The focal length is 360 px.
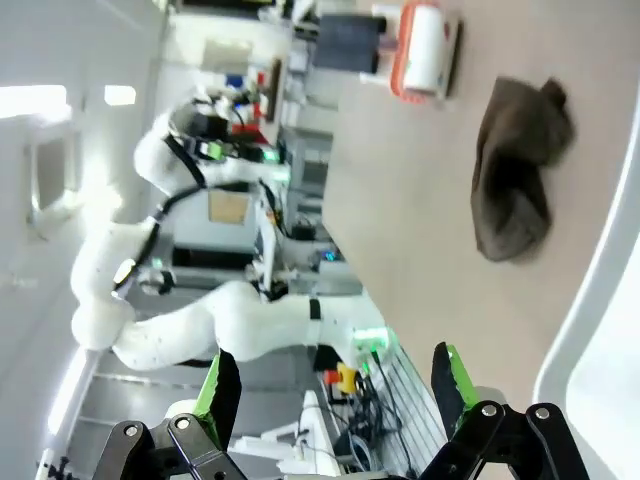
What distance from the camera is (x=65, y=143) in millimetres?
2455

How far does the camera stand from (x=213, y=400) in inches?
4.26

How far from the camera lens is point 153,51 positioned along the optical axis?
4.43 meters

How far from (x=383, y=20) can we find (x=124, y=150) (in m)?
4.47

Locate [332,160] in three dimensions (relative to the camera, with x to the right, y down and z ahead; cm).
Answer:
(3.0, -21.0, 86.6)

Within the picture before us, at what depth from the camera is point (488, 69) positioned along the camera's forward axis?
1.077 feet

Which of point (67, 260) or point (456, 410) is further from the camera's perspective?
point (67, 260)

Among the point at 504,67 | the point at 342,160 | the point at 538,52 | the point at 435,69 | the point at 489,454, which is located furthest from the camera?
the point at 342,160

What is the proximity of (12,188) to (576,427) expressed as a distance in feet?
9.00

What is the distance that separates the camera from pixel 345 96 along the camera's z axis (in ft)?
2.62

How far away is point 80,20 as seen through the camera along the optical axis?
7.100 feet

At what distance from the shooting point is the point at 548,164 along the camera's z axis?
257 mm

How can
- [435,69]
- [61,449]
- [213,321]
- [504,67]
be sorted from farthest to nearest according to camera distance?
[61,449], [213,321], [435,69], [504,67]

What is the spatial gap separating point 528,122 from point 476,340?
21.5cm

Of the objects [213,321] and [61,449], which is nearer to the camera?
[213,321]

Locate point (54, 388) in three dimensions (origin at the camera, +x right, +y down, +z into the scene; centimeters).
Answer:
(-221.3, 117.5, 230.2)

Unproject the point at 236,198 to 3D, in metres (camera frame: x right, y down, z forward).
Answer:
(-0.682, -0.398, 2.908)

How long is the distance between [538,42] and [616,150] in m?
0.14

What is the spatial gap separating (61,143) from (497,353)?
3.23m

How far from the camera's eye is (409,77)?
390mm

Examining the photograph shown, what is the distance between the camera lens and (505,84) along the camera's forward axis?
0.26 metres

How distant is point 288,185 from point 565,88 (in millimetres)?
1946
